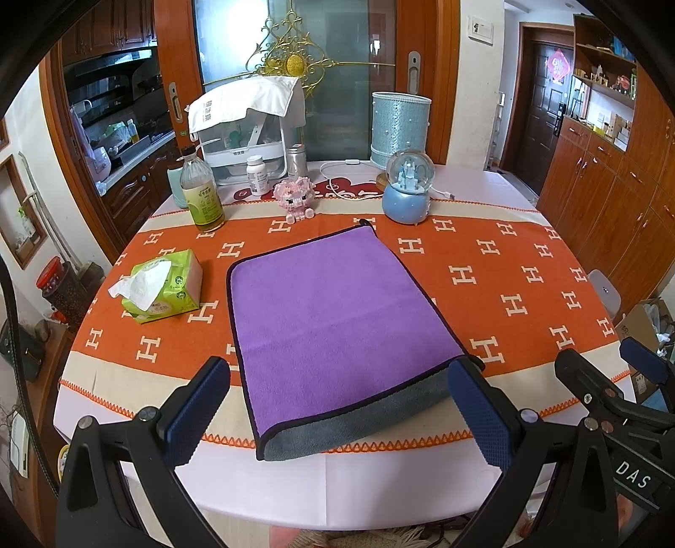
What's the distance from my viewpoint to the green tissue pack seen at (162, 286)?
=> Approximately 33.0 cm.
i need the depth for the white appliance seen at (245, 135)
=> The camera is 59.6 cm from the white appliance seen at (245, 135).
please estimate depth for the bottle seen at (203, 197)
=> I'd estimate 46.4 cm.
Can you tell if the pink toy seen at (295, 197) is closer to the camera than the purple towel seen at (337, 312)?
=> no
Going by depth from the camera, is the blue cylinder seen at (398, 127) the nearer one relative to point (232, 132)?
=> yes
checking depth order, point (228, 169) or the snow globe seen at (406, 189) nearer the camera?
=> The snow globe seen at (406, 189) sits closer.
